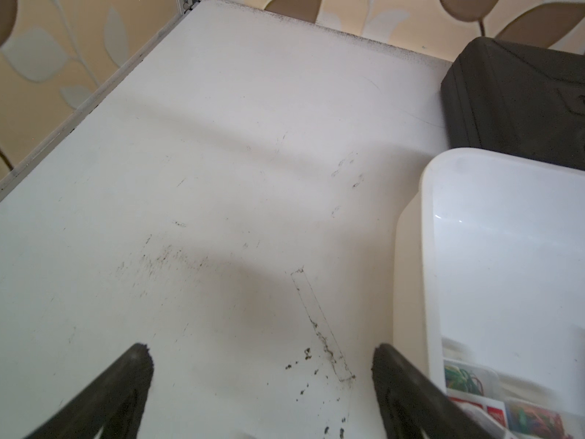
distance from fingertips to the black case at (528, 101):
13.0 inches
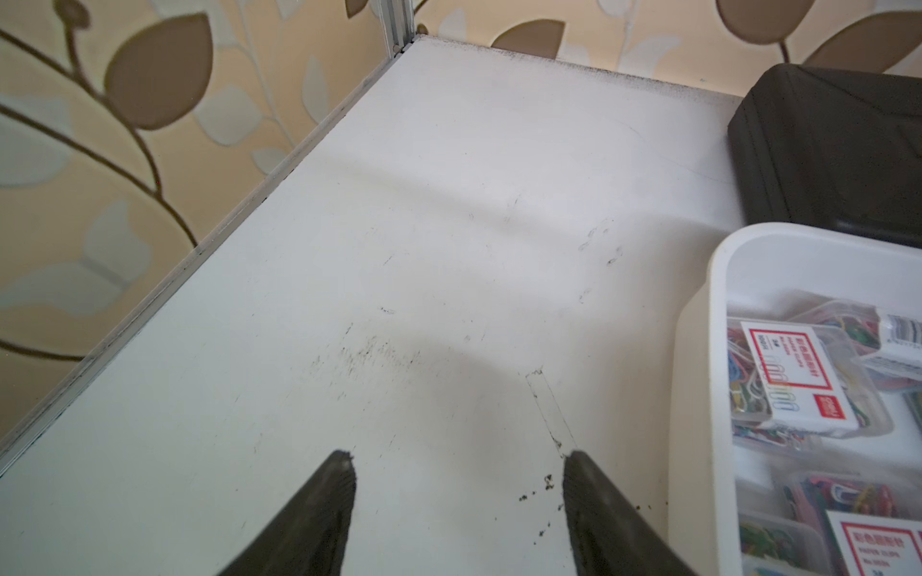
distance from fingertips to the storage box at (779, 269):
9.3 inches
